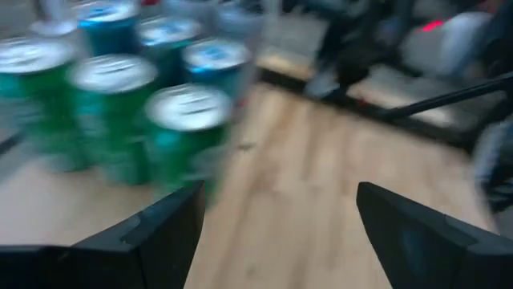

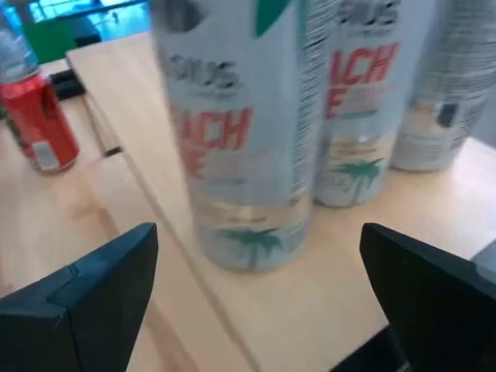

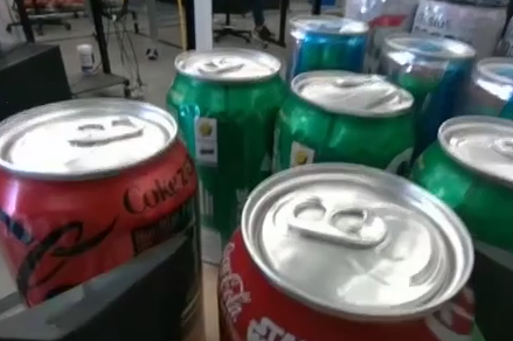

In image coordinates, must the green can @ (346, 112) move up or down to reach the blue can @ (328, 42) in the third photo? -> up
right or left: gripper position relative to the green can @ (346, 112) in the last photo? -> left
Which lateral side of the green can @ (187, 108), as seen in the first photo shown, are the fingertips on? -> right
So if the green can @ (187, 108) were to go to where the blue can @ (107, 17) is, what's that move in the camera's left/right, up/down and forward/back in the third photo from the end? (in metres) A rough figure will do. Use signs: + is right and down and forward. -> (-0.09, -0.09, 0.05)
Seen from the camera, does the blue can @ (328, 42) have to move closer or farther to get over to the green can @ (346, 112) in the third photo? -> closer
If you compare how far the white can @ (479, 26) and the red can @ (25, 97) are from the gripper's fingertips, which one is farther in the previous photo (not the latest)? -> red can
